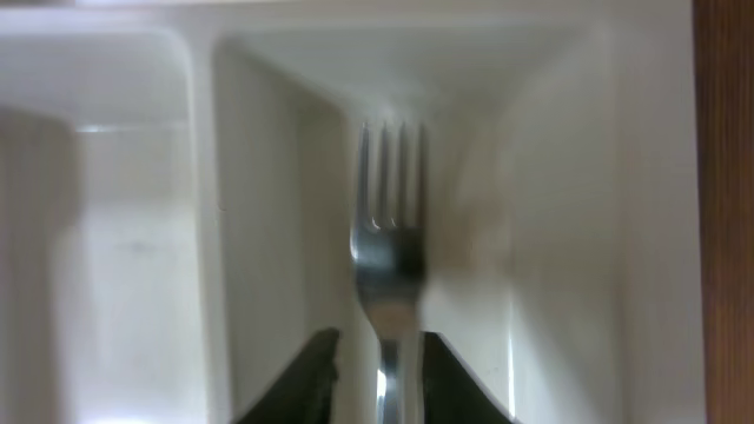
Query: how far forward along the tool axis is the fork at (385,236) relative to the finger tips
Round it.
Result: 5cm
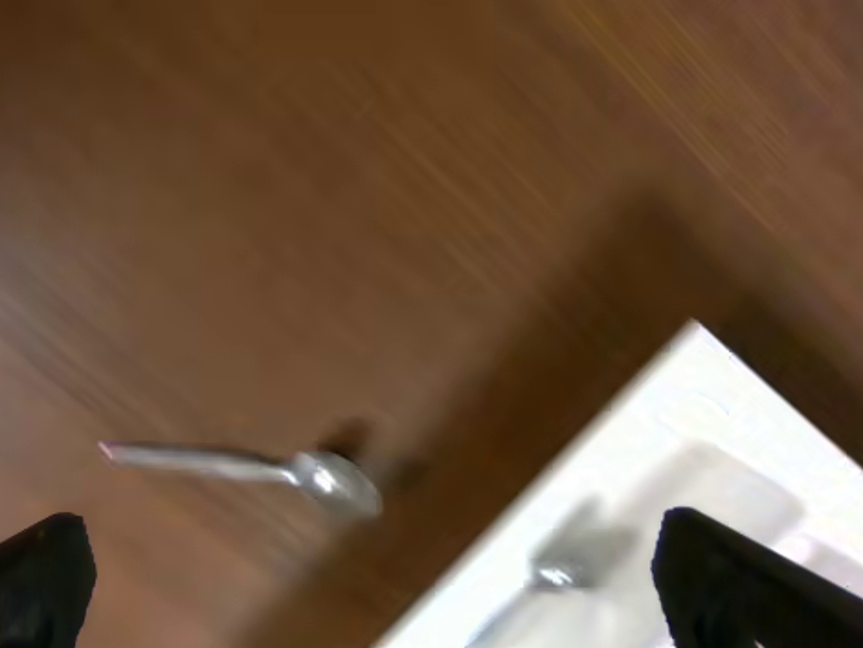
Query: how far forward along the tool axis is the silver spoon at (322,474) relative to the finger tips
Round it.
Result: 16cm
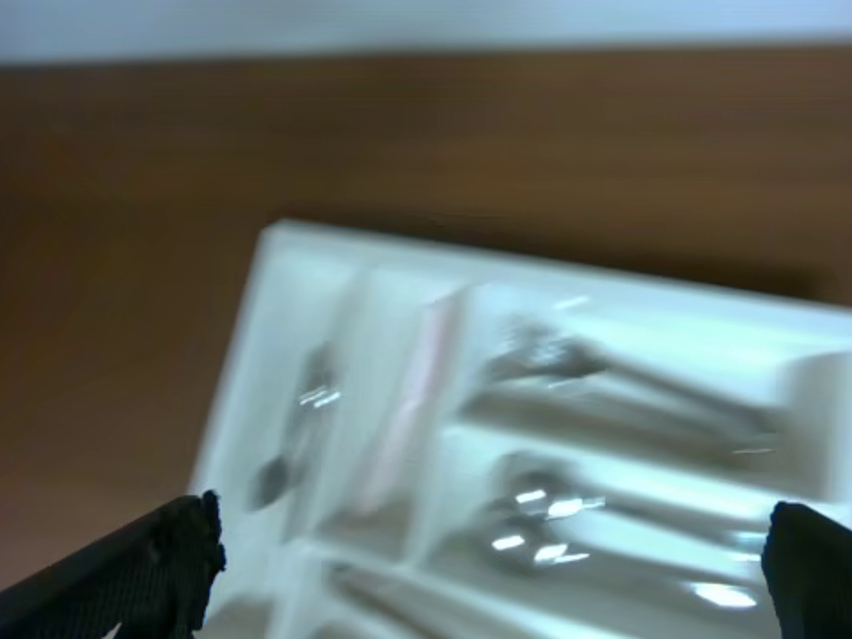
Query: how far forward along the tool axis is the silver spoon at (524,549) relative to the finger tips
Round it.
Result: 23cm
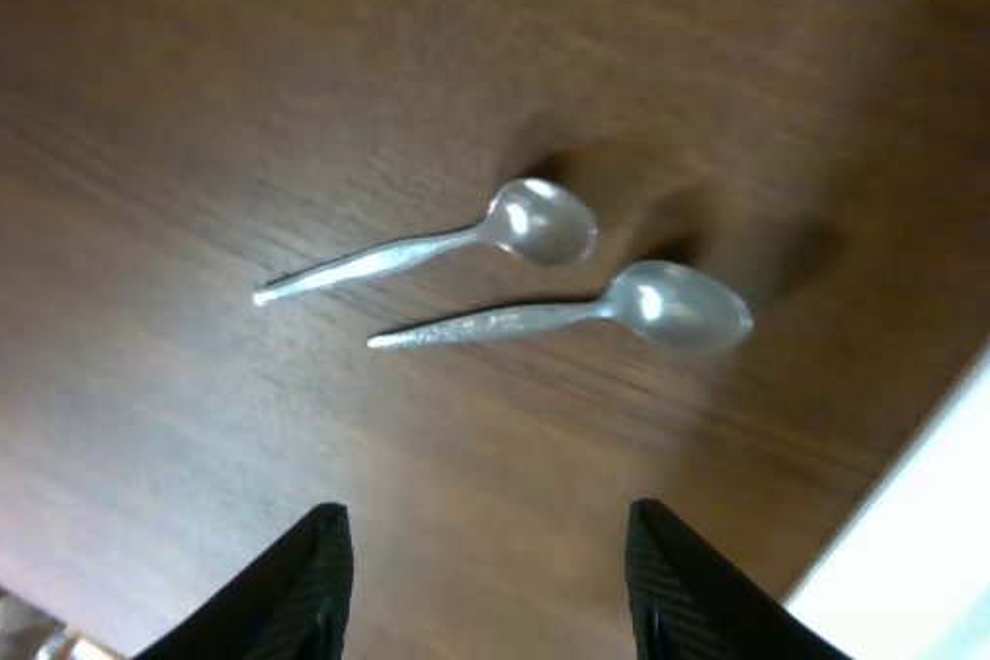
Query: how far forward along the tool axis is the spoon at (537,223) relative to the finger tips
Round it.
Result: 11cm
